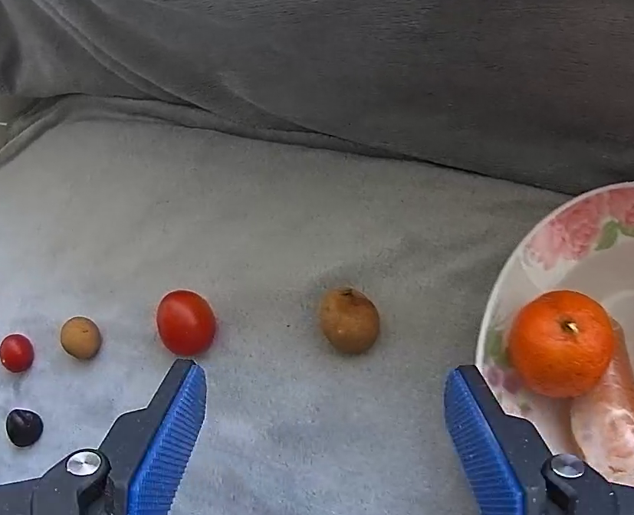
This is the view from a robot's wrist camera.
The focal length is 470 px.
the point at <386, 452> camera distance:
7.6 inches
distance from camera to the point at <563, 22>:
5.8 inches
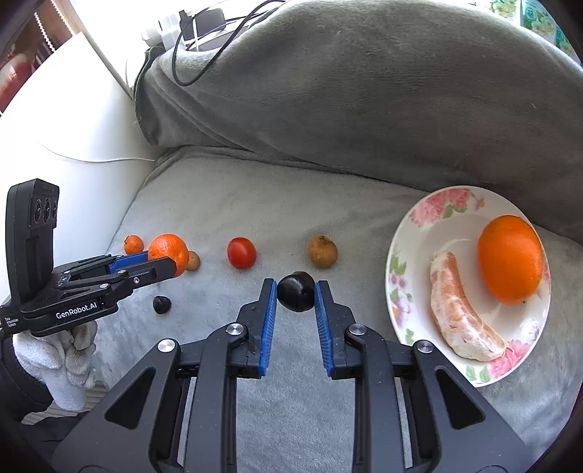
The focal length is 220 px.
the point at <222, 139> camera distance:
12.7 inches
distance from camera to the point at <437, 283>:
6.0 inches
